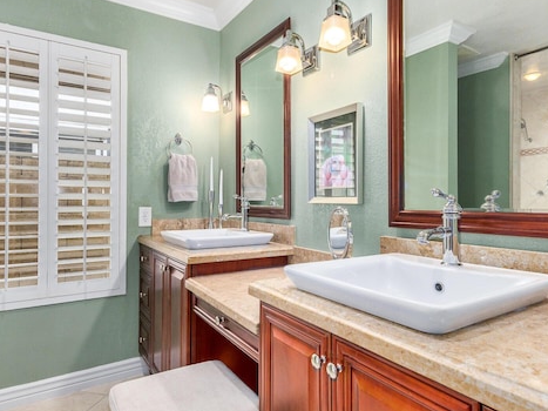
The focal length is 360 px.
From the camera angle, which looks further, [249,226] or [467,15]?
[249,226]

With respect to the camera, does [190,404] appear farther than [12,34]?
No

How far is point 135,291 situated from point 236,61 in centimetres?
175

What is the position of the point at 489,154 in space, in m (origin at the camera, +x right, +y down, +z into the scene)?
(0.68, -0.16, 1.12)

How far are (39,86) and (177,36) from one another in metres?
1.00

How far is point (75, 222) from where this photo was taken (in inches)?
87.9

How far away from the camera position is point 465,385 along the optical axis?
0.54 metres

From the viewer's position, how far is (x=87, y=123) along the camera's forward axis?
7.46 ft

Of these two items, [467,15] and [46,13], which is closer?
[467,15]

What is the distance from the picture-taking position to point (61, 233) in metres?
2.20

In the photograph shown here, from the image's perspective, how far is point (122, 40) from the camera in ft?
7.98

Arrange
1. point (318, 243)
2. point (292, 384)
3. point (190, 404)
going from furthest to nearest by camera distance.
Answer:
point (318, 243) > point (190, 404) > point (292, 384)

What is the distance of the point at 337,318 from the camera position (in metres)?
0.77

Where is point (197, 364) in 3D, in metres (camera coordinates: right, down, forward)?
(-0.30, 0.63, 1.43)

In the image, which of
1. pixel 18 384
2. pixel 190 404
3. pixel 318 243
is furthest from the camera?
pixel 18 384

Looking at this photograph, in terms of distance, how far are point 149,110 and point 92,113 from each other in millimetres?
370

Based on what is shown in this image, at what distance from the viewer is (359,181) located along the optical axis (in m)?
1.54

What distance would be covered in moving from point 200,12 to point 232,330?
2375 mm

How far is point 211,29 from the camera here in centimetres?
277

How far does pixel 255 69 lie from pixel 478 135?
1.56 metres

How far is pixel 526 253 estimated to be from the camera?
1.01 m

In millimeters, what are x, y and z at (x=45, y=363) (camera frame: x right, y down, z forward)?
(-1379, 951, 2198)

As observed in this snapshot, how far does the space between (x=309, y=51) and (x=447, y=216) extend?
1156 millimetres
